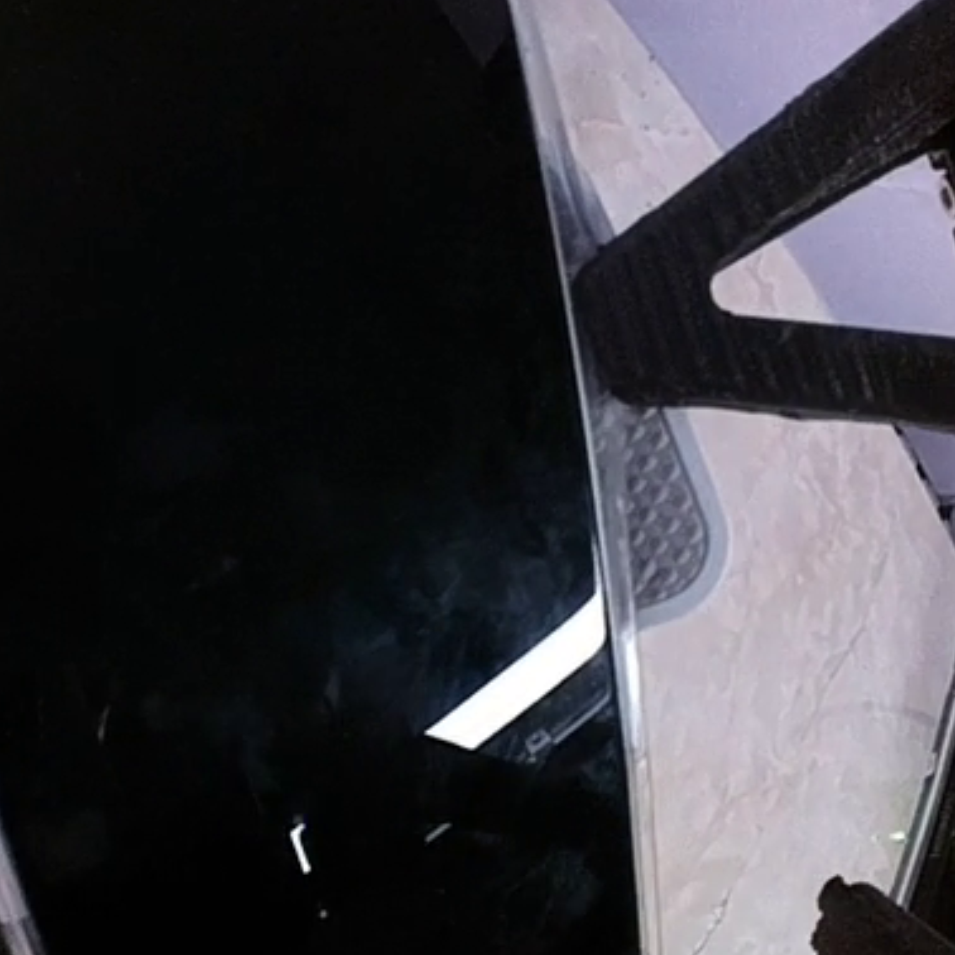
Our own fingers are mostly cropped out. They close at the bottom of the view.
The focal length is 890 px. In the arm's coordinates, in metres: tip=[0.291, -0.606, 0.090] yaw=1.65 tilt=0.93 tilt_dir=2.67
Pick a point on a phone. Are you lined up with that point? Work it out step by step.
Phone: pixel (248, 408)
Spot straight below the gripper: (437, 953)
Gap right in the picture: about -0.029 m
Gap up in the picture: about 0.056 m
Picture right, in the arm's axes = (cos(yaw), sin(yaw)) = (cos(1.65), sin(1.65)) = (-0.079, 0.997)
Picture up, in the arm's axes = (-sin(yaw), cos(yaw)) = (-0.997, -0.079)
Move = gap right * picture right + gap up * picture up = -0.029 * (-0.079, 0.997) + 0.056 * (-0.997, -0.079) = (-0.054, -0.033) m
Goal = tip + move = (0.291, -0.606) + (-0.054, -0.033) = (0.237, -0.639) m
Length of the move = sqrt((-0.054)^2 + (-0.033)^2) = 0.063 m
Lined up (within 0.02 m)? 0.063 >= 0.02, so no
